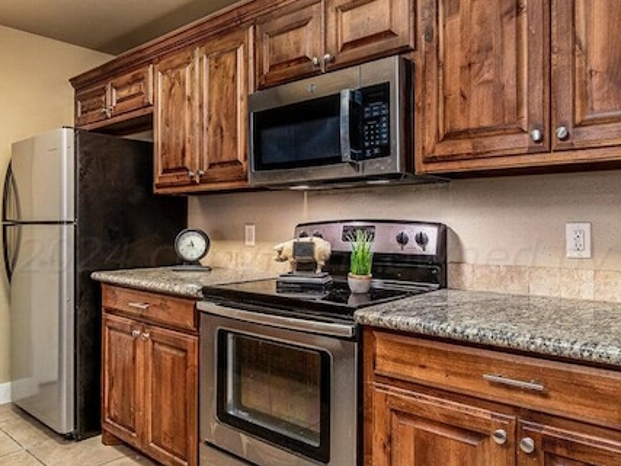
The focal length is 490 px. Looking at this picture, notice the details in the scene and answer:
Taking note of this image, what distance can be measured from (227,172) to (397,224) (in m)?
0.89

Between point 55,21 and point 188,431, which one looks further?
point 55,21

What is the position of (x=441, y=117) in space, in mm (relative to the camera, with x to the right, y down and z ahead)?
(450, -393, 1667)

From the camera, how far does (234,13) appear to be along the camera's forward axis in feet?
7.75

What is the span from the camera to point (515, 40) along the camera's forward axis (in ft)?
4.90

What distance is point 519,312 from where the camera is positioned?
142cm

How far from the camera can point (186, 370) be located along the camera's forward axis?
208 cm

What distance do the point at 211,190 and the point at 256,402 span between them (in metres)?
1.17

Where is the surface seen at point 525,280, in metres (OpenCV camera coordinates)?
(0.80, 0.18, 1.75)

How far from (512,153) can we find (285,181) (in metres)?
0.95

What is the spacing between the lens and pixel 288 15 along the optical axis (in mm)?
2140

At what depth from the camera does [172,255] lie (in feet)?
10.1

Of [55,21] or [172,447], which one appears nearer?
[172,447]

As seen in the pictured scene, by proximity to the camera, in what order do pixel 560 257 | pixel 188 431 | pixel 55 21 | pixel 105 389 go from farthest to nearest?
pixel 55 21 > pixel 105 389 > pixel 188 431 > pixel 560 257

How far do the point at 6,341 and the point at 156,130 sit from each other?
70.1 inches

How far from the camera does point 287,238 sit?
8.51 feet

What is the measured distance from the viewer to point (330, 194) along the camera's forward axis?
2391 millimetres

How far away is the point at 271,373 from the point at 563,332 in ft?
3.29

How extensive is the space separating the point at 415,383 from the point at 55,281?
215 centimetres

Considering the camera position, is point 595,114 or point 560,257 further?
point 560,257

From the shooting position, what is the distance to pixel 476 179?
74.8 inches

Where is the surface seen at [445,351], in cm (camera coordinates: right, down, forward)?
(36, 32, 128)

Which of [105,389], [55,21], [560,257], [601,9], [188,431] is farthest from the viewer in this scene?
[55,21]
